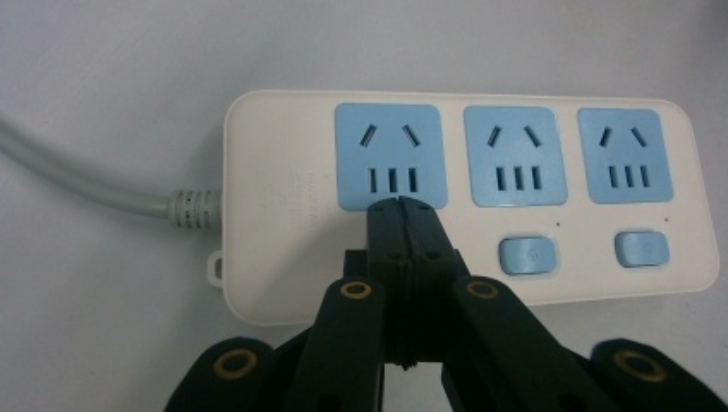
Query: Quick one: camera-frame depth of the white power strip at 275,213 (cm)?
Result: That's 11.0 centimeters.
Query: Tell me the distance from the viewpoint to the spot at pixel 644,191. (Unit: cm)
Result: 12.8 centimeters.
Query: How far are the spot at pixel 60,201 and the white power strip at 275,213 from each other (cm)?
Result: Straight line: 8.1 centimeters.
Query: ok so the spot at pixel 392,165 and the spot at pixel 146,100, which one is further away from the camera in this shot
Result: The farther one is the spot at pixel 146,100.
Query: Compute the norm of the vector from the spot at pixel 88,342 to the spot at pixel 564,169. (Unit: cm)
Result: roughly 16.9 centimeters
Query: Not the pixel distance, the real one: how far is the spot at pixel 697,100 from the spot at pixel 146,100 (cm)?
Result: Roughly 24.6 centimeters in a straight line.
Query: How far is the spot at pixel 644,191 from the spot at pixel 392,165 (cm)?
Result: ~8.9 centimeters
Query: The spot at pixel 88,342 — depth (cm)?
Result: Roughly 12.2 centimeters.
